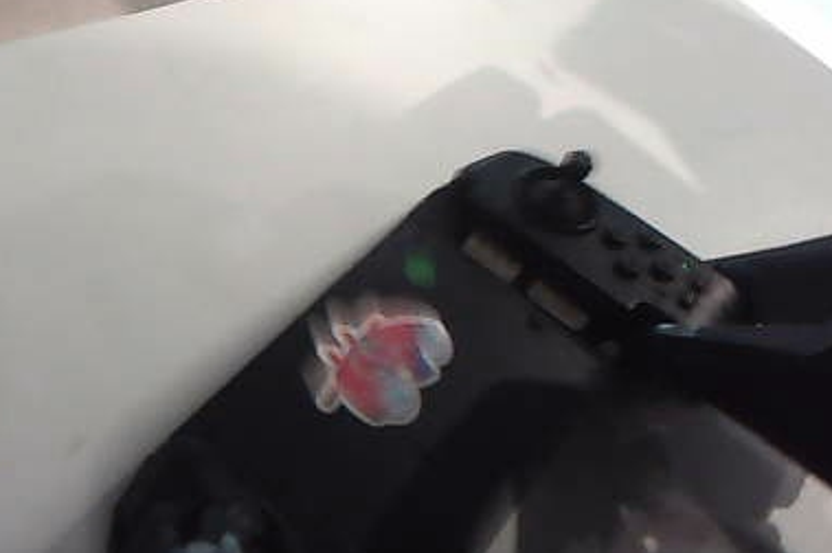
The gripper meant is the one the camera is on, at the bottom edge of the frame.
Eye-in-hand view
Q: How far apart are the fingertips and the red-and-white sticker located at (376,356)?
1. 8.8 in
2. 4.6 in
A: 1
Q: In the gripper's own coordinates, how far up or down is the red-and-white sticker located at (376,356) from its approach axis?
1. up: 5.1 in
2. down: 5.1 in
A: 2
